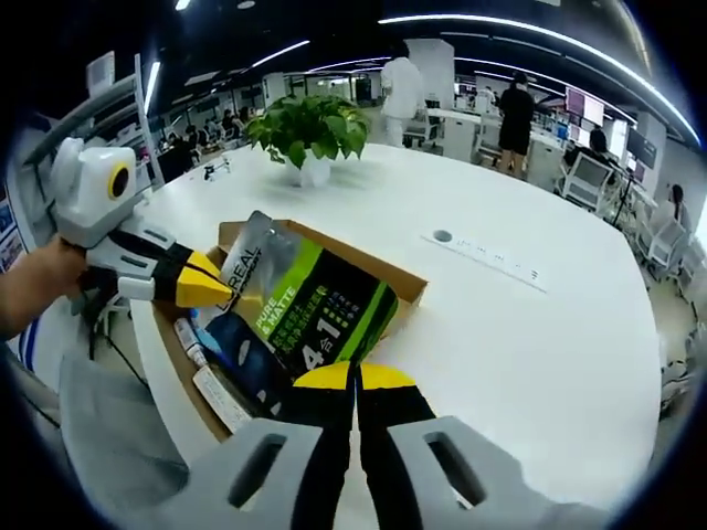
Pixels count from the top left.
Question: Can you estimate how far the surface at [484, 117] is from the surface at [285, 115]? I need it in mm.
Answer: 2981

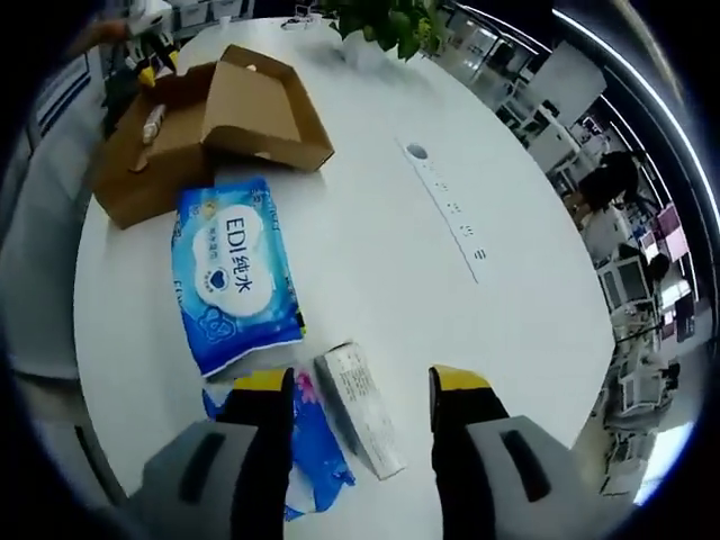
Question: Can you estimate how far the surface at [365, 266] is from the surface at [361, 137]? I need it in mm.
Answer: 237

